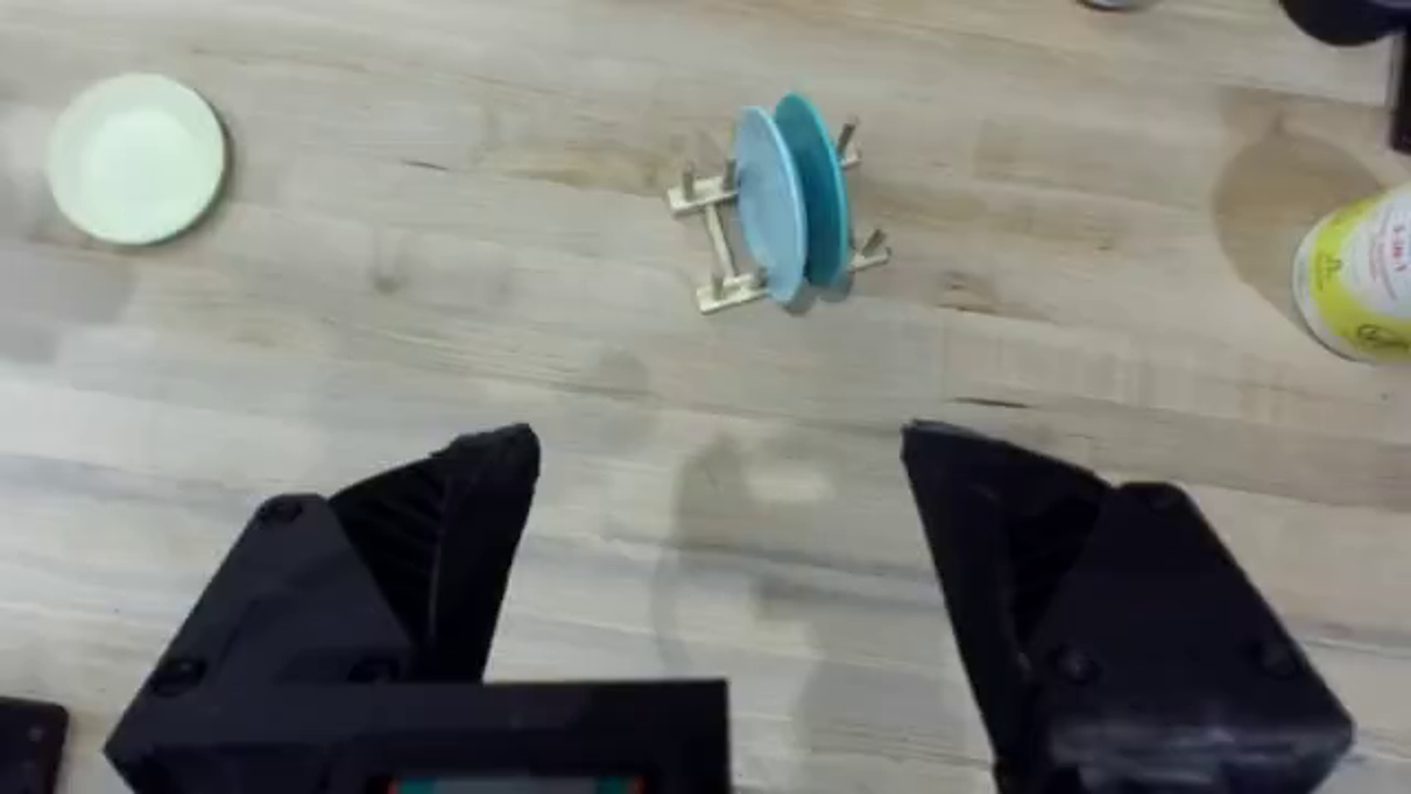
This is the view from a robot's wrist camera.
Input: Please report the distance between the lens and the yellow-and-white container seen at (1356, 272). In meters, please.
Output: 0.479 m
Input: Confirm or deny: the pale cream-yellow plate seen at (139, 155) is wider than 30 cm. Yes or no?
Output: No
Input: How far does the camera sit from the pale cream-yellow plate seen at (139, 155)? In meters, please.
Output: 0.535 m
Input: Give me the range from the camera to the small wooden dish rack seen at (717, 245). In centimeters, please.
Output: 52.5 cm
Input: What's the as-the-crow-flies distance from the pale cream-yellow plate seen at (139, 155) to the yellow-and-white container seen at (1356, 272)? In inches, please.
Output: 30.4 in
